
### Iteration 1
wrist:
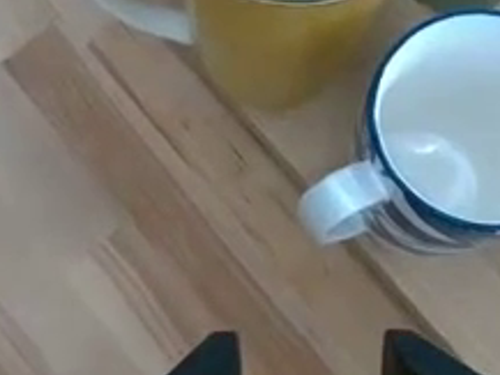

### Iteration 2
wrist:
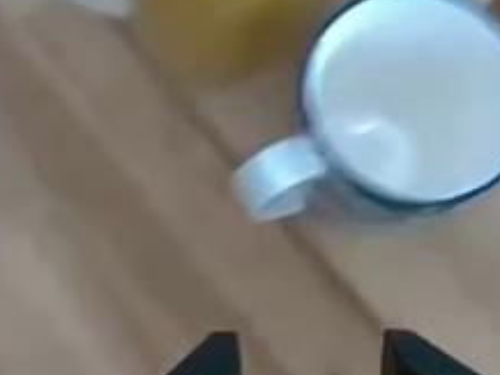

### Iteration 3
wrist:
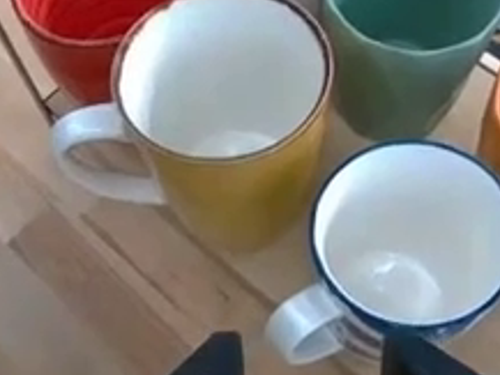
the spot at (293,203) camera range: 37.4 cm.
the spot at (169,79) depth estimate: 33.3 cm.
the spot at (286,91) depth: 32.4 cm.
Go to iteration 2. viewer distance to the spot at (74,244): 39.0 cm.
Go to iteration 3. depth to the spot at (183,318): 44.4 cm.
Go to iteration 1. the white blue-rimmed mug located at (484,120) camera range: 32.6 cm.
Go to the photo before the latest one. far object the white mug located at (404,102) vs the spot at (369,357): The spot at (369,357).
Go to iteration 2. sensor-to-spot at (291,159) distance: 26.7 cm.
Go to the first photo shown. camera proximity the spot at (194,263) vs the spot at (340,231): The spot at (340,231).
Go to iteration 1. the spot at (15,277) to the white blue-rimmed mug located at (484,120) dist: 24.8 cm.
